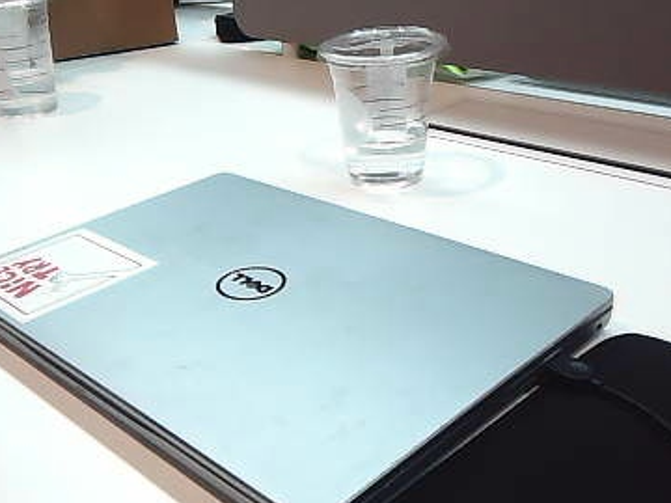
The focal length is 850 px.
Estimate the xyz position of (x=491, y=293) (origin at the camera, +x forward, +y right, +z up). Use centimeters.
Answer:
(45.3, 8.2, -2.2)

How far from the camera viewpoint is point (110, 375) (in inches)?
15.77

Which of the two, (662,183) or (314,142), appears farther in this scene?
(314,142)

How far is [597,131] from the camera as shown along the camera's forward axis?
29.35 inches

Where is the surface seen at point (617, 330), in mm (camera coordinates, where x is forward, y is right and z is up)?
(452, 147, -41)

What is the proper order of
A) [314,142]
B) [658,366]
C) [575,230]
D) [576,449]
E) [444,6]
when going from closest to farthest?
[576,449] < [658,366] < [575,230] < [314,142] < [444,6]

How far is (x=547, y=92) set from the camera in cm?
86.2

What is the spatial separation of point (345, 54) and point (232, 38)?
1.988ft

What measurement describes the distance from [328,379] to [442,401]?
53mm

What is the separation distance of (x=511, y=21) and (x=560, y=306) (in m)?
0.468

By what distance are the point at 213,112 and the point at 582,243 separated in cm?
45.3

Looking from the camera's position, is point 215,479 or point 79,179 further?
point 79,179

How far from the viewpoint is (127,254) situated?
521 mm

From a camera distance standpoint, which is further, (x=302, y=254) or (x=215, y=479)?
(x=302, y=254)

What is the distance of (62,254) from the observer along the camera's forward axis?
52.6 cm

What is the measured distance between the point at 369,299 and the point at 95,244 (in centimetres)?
19.3

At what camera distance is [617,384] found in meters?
0.399

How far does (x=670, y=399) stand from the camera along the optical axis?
387 millimetres

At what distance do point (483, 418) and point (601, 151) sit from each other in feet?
1.265

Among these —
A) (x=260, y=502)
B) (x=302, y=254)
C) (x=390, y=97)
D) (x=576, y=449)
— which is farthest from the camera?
(x=390, y=97)

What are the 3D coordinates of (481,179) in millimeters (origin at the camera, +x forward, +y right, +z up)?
(657, 112, 55)

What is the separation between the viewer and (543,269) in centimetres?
47.4

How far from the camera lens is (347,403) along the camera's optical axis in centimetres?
37.1
